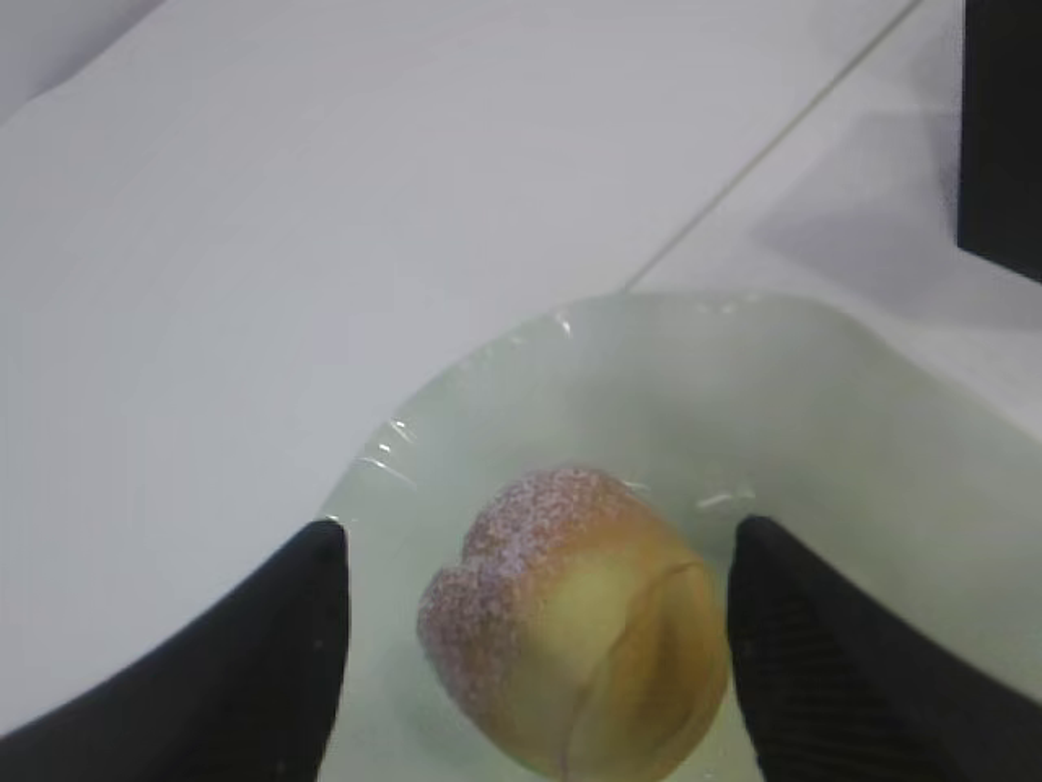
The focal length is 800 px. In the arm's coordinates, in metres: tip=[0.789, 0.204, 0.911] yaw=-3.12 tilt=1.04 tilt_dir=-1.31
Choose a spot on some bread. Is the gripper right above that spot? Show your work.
Bread: pixel (573, 696)
Spot straight below the gripper: (713, 751)
Error right in the picture ~ 0.002 m
Error up in the picture ~ -0.015 m, after correcting for the viewing angle (in raw pixels, the point is above the landing spot)
Picture right, in the arm's axes = (cos(yaw), sin(yaw)) = (cos(-3.12), sin(-3.12)) = (-1.000, -0.022)
Picture up, in the arm's axes = (-sin(yaw), cos(yaw)) = (0.022, -1.000)
Move = error right * picture right + error up * picture up = 0.002 * (-1.000, -0.022) + (-0.015) * (0.022, -1.000) = (-0.002, 0.015) m
Target = tip + move = (0.789, 0.204) + (-0.002, 0.015) = (0.787, 0.219) m
Distance to move = sqrt((-0.002)**2 + 0.015**2) = 0.015 m
Lined up (within 0.02 m)? 0.015 < 0.02, so yes
